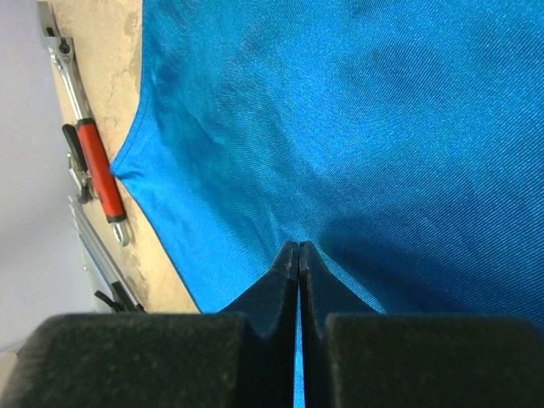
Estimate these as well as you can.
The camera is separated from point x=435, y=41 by 0.092 m.
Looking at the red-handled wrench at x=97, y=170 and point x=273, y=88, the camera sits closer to point x=273, y=88.
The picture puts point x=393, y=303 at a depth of 0.129 m.
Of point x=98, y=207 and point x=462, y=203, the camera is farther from point x=98, y=207.
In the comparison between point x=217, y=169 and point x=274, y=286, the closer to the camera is point x=274, y=286.
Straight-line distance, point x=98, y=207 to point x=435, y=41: 0.494 m.
